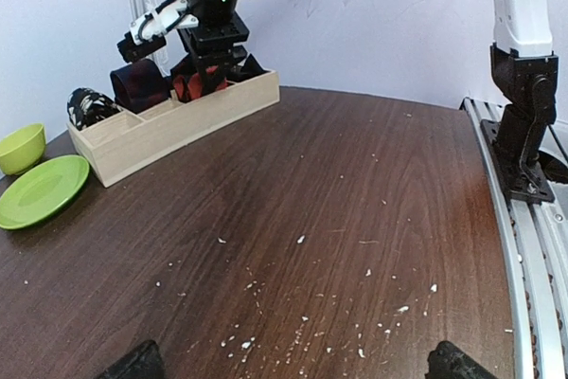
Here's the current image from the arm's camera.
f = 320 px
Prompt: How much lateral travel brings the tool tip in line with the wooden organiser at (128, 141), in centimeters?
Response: left 20.1

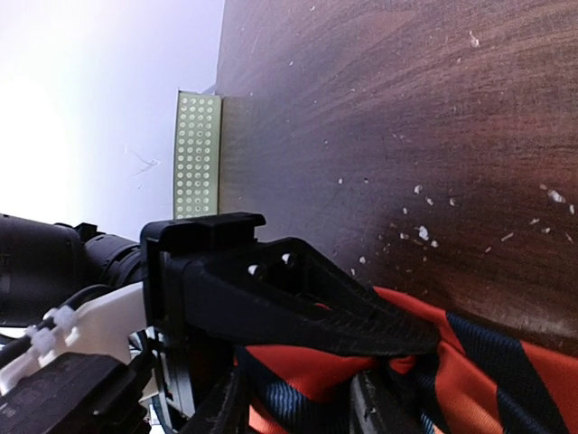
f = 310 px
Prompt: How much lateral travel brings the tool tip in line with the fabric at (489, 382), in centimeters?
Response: right 5.1

